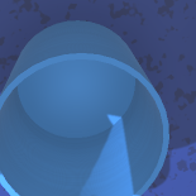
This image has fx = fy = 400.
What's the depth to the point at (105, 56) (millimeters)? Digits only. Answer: 190
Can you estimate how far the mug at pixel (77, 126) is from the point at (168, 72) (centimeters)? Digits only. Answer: 8
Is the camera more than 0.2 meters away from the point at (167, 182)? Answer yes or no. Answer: yes
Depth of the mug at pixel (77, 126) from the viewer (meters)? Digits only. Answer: 0.30
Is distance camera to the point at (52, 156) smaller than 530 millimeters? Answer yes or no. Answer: yes
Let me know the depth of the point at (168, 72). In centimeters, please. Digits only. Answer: 29
